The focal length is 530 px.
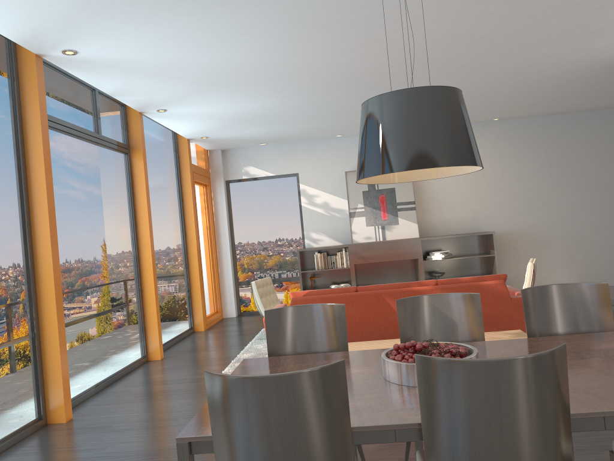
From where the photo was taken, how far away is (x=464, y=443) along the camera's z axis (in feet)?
5.35

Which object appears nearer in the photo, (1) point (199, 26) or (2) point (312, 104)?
(1) point (199, 26)

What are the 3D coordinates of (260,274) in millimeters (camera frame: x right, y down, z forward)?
(-883, 926, 10107)

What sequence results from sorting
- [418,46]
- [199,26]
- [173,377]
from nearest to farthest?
[199,26], [418,46], [173,377]

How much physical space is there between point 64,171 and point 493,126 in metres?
7.41

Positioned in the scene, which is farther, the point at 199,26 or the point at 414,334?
the point at 199,26

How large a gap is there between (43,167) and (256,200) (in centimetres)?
575

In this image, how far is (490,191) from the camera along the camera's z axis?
9.67 m

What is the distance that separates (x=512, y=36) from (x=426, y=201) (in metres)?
4.74

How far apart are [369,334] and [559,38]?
3574mm

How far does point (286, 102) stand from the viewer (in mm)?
6962

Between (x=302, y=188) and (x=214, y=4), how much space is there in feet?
20.2

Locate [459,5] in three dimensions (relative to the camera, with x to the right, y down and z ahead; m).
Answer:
(1.25, -1.81, 4.37)

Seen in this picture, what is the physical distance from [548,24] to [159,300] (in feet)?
18.8

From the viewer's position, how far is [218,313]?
9.78m

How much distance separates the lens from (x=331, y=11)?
4254mm

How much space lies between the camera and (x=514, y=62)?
611 centimetres

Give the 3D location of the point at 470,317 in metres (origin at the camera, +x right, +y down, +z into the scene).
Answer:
(0.94, 0.52, 3.04)

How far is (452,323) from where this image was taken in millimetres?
3100

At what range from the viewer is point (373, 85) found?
6544 mm

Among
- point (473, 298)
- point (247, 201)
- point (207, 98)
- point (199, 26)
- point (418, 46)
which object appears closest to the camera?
point (473, 298)

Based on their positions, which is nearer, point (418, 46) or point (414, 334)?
point (414, 334)

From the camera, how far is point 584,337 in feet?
9.22
